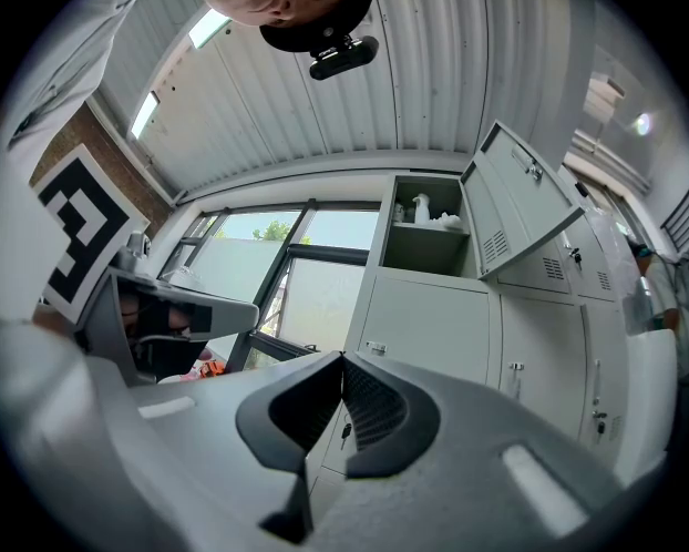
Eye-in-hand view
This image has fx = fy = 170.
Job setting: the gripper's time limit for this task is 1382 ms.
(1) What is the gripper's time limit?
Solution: The time limit is 1382 ms.
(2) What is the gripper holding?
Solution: The gripper isn't holding anything.
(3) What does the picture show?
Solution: A wide-angle view past a gripper's dark jaws shows pale metal lockers, one of them open, next to large windows.
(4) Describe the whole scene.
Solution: The room has a ridged white ceiling with lights, large dark-framed windows, and a bank of light grey lockers. One upper locker stands open, with white objects on its shelf. A gripper fills the foreground, a black-and-white marker board is on the left, and part of a person's head with a dark strap and a device is at the top.
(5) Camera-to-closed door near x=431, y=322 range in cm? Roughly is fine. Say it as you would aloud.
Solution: Thirty-one centimetres
